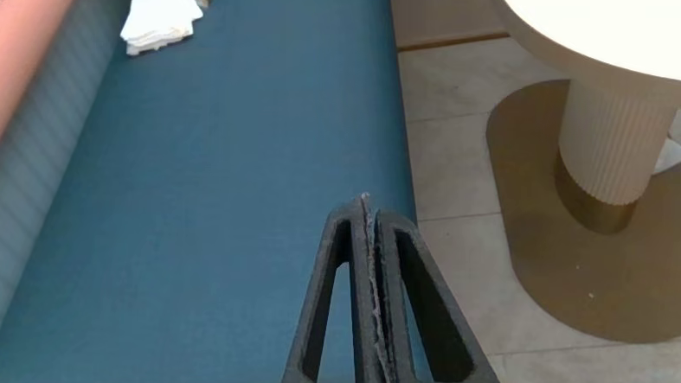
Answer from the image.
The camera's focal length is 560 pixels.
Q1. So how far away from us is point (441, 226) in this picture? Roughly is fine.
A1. About 1.2 m.

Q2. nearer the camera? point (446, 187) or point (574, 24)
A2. Point (574, 24), it seems.

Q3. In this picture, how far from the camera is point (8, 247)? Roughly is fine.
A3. 0.8 m from the camera.

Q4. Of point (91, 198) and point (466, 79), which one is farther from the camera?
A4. I'd go with point (466, 79).

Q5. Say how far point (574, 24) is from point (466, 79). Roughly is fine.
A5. Best guess: 1.1 m.

